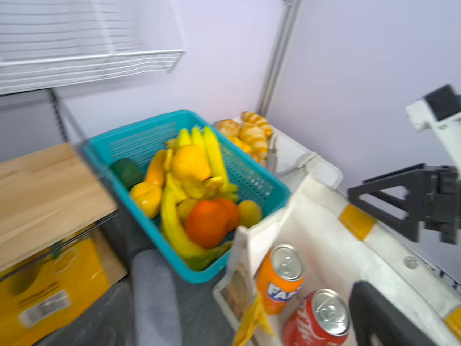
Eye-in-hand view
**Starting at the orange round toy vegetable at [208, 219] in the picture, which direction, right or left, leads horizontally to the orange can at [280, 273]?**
right

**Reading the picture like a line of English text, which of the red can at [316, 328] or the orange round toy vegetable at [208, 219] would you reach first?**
the orange round toy vegetable

